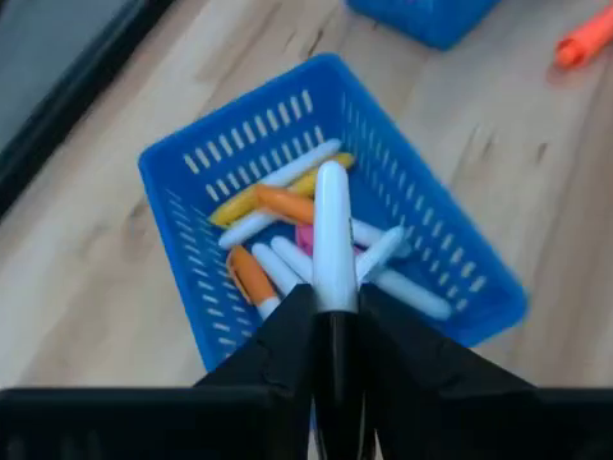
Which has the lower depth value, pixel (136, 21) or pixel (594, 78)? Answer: Should be pixel (594, 78).
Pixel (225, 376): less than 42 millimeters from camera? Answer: No
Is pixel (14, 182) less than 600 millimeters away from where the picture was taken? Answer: Yes
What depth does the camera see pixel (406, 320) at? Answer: 84 millimeters from the camera.
